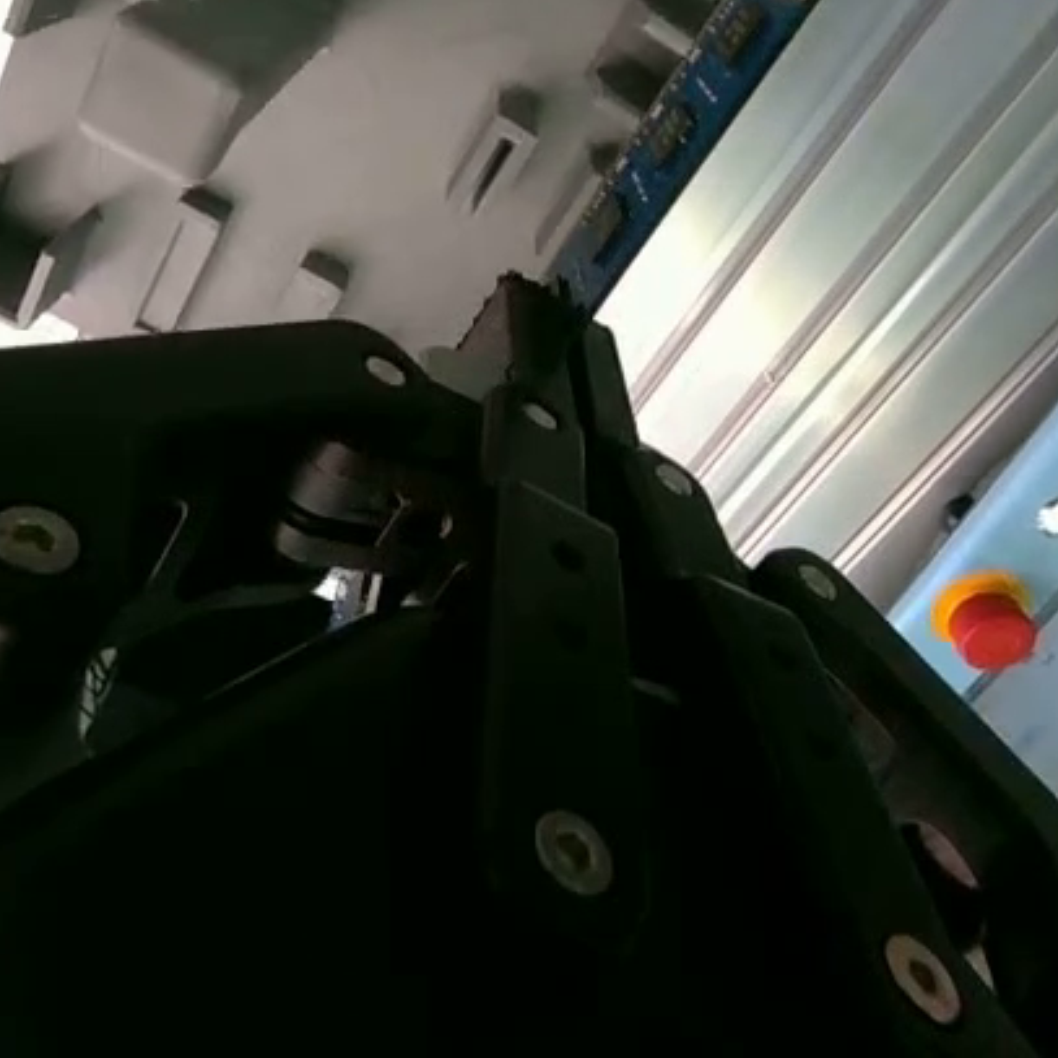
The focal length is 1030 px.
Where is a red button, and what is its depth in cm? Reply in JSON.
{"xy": [996, 635], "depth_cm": 38.0}
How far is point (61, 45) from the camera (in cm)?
33.7
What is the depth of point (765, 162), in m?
0.35
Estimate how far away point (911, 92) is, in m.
0.34
